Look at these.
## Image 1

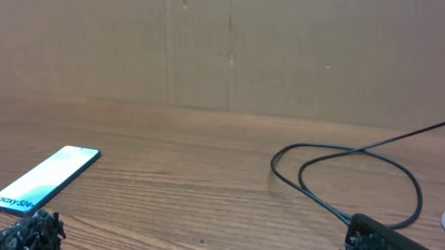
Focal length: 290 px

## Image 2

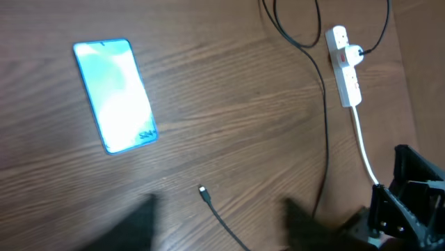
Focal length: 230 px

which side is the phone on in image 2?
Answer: Left.
